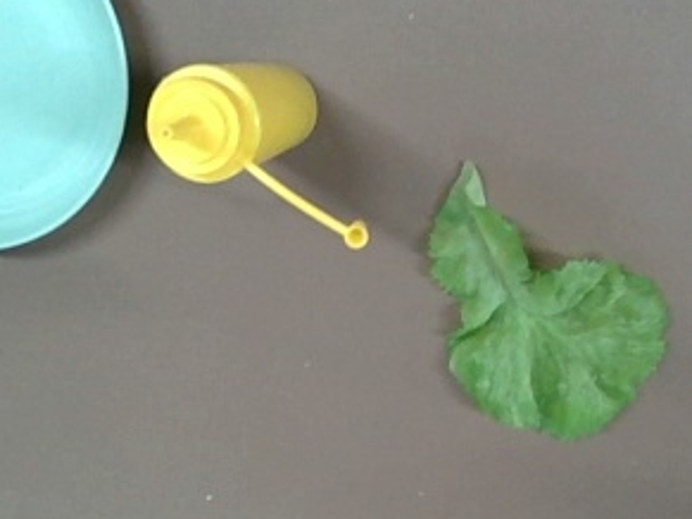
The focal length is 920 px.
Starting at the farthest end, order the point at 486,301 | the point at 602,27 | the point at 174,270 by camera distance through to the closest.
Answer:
1. the point at 174,270
2. the point at 486,301
3. the point at 602,27

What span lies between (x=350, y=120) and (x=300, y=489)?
229mm

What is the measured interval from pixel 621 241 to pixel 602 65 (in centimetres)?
9.7

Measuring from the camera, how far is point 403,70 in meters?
0.507

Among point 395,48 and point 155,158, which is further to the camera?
point 155,158

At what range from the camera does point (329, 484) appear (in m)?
0.569

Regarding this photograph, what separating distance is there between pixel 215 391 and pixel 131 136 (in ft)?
0.518

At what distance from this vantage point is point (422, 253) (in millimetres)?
528

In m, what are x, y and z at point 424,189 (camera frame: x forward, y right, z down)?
(0.520, 0.045, -0.039)

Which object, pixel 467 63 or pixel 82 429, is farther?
pixel 82 429

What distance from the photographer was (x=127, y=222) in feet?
1.806

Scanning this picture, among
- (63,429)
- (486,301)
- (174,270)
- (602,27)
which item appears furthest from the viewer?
(63,429)

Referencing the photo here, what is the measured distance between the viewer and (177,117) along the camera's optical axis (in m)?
0.375

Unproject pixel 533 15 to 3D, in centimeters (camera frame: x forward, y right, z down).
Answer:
(49.0, 10.0, -12.9)

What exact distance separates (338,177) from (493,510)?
22.4 centimetres

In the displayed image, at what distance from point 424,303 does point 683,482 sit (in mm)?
191

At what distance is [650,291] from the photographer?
19.99 inches

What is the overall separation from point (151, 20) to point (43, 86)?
0.072 m

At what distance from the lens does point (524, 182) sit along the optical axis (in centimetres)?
51.0

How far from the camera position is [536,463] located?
1.789 ft

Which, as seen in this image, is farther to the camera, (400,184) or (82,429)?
(82,429)

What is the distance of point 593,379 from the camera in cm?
51.8

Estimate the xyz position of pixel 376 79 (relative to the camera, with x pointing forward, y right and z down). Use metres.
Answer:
(0.510, 0.018, -0.098)
